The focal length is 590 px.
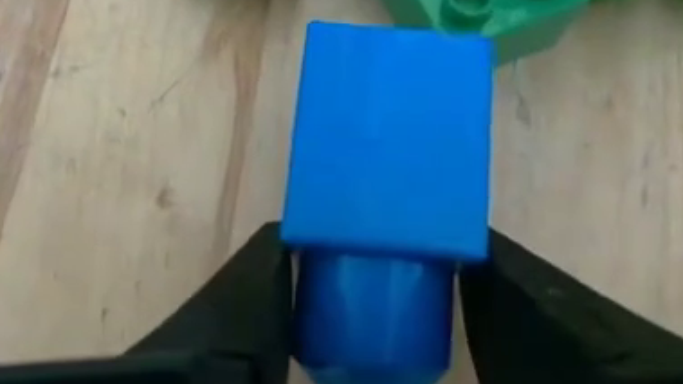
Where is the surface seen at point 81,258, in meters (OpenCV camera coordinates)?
(-0.053, 0.013, 0.118)

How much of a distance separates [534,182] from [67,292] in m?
0.10

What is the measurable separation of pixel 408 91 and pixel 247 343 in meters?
0.05

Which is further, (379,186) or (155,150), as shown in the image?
(155,150)

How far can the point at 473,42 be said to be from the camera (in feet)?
0.33

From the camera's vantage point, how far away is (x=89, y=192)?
12.1 cm

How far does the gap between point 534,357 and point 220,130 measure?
7.8 centimetres

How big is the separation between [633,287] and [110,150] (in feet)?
0.37

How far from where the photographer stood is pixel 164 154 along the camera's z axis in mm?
124

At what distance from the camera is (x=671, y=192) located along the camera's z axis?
124 millimetres

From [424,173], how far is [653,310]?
60 millimetres

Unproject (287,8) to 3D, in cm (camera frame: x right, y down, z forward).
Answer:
(-1.3, -4.3, 13.2)

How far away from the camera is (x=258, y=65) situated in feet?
0.42

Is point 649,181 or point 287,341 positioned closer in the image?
point 287,341

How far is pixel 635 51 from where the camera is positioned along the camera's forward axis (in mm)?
131

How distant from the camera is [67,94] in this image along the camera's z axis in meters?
0.13

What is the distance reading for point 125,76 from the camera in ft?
0.42

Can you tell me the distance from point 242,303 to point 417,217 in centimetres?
3.2

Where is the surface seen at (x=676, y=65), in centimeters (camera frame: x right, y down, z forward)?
(7.5, -2.8, 13.1)

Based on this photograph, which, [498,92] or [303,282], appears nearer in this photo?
[303,282]

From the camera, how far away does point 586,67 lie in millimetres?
130
